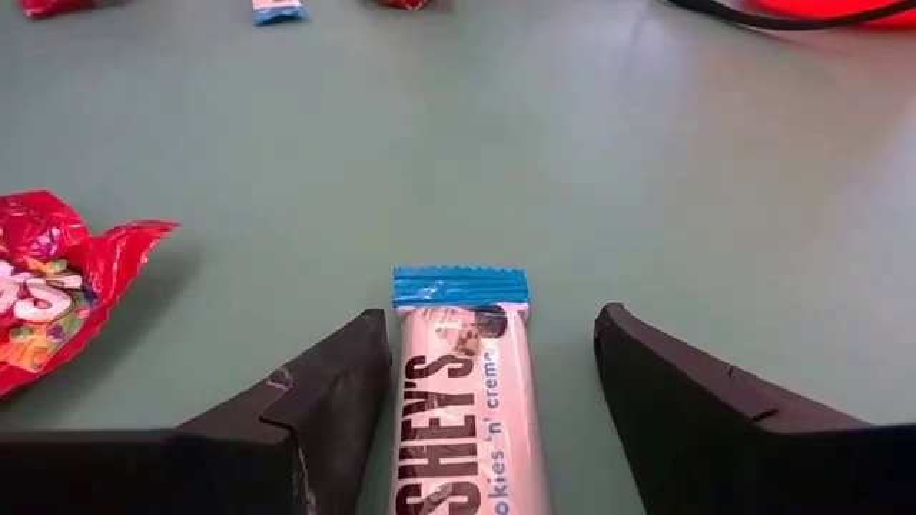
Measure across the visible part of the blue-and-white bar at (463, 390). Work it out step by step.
Real size ~ 2.8 cm
Endpoints: (400, 390), (533, 390)
Apparent size = 533 - 400 = 133 px
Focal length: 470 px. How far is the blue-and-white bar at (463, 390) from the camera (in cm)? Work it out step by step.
Distance from the camera = focal length * real size / apparent size = 470 * 2.8 / 133 = 9.9 cm
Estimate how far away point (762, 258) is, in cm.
12.7
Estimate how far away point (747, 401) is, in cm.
6.5
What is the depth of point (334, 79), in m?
0.191
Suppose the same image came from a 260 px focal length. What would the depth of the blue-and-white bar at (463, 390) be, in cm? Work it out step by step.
Distance from the camera = focal length * real size / apparent size = 260 * 2.8 / 133 = 5.5 cm
